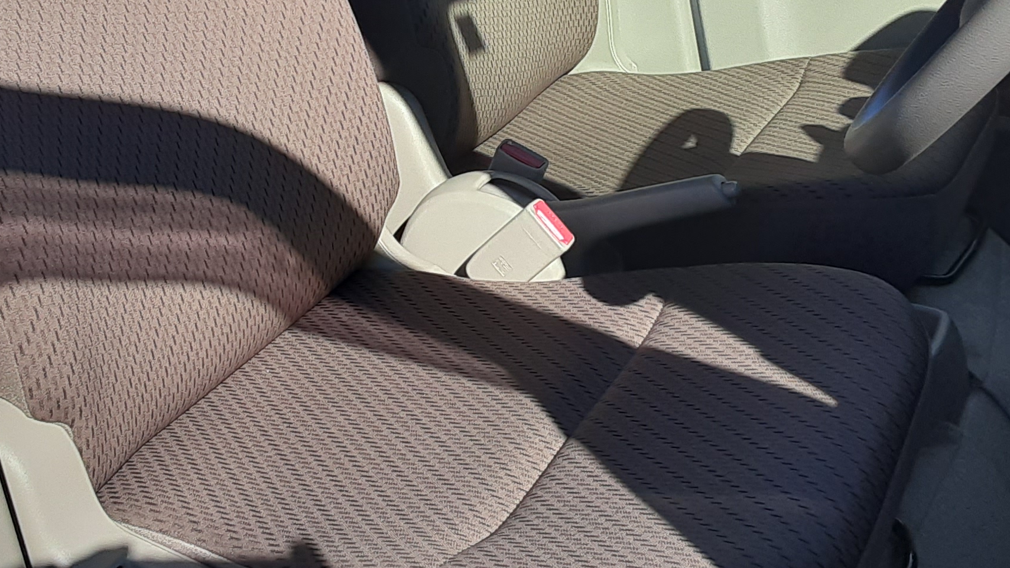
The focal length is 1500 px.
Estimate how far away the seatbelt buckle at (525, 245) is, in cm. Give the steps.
Endpoints: (469, 278), (550, 207)
Actual span ~ 9.5 cm
Span in the image = sqrt((550 - 469)**2 + (278 - 207)**2) = 108 px
Distance = focal length * actual span / span in the image = 1500 * 9.5 / 108 = 131.9 cm
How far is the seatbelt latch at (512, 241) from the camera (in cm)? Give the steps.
Endpoints: (469, 278), (550, 206)
Actual span ~ 9.5 cm
Span in the image = sqrt((550 - 469)**2 + (278 - 206)**2) = 108 px
Distance = focal length * actual span / span in the image = 1500 * 9.5 / 108 = 131.9 cm
